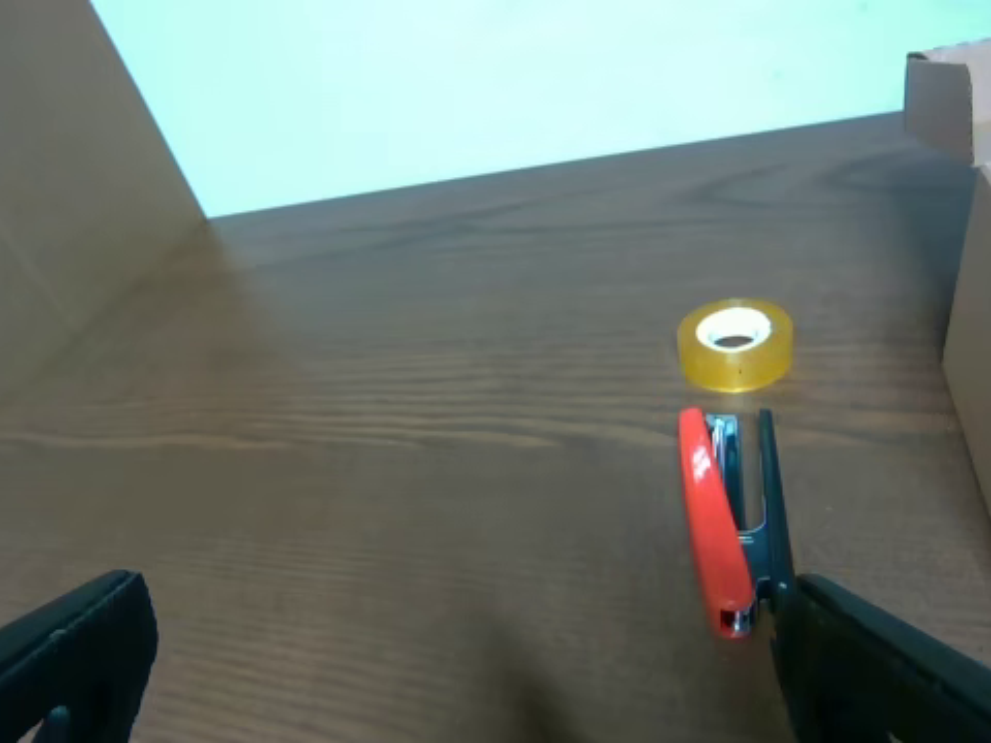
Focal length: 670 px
width of the tape roll in scene	5 cm
